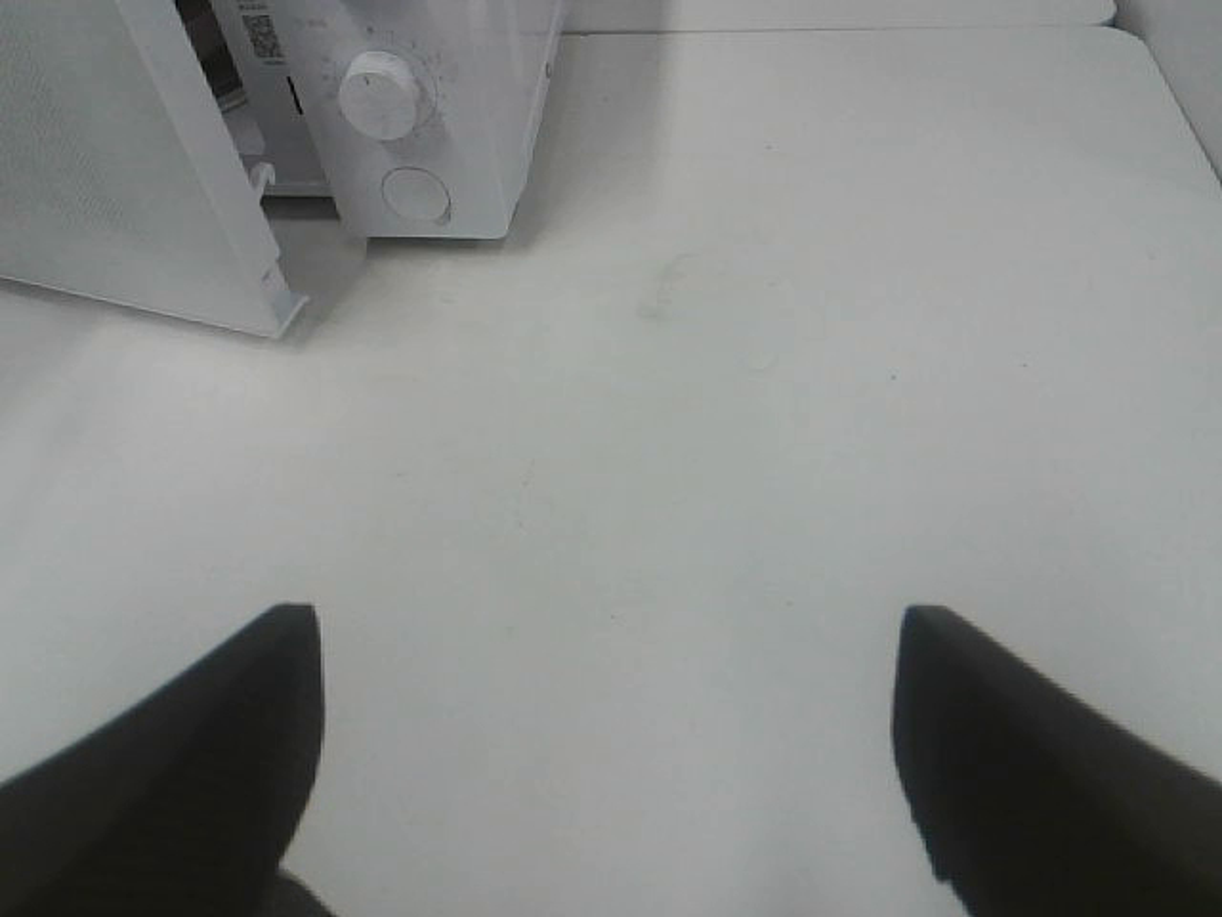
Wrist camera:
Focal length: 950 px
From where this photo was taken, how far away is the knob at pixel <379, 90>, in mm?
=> 441 millimetres
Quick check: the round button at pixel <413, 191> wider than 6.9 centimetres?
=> no
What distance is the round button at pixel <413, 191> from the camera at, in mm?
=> 506 millimetres
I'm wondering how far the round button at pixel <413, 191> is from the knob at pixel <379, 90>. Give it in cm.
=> 7.1 centimetres
